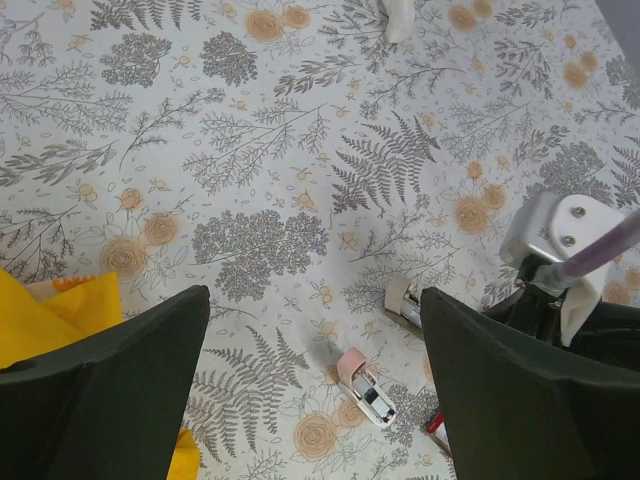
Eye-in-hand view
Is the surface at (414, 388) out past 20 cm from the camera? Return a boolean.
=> True
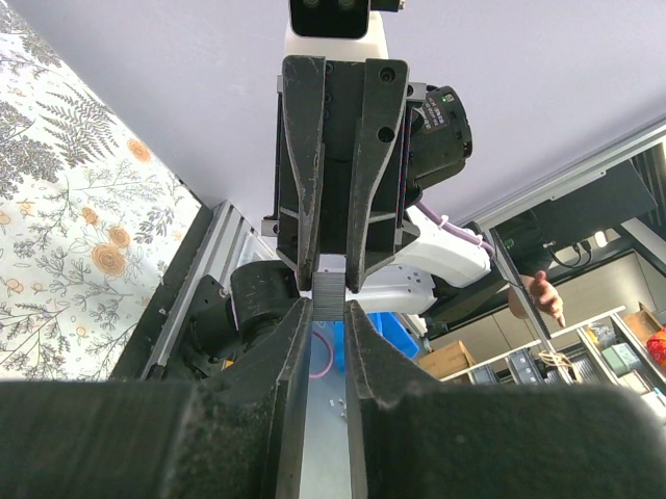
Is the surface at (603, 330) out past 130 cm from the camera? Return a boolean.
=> True
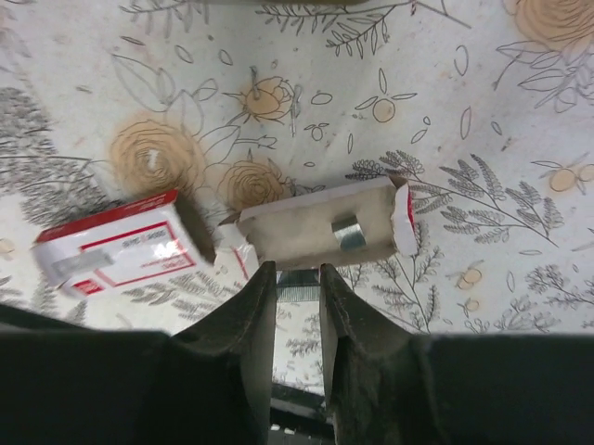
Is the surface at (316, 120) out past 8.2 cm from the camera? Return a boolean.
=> True
